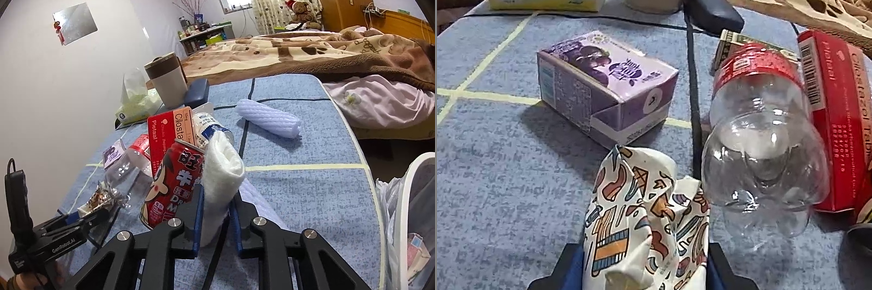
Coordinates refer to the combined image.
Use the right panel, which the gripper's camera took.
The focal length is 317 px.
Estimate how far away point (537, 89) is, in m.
0.205
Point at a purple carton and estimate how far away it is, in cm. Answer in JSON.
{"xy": [607, 82], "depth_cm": 15.8}
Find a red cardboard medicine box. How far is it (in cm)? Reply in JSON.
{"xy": [833, 112], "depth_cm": 16.0}
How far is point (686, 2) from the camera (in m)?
0.346
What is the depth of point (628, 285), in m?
0.090
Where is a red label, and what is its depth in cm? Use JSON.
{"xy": [758, 63], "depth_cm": 16.1}
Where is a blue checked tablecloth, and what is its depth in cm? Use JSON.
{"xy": [453, 200], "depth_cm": 13.9}
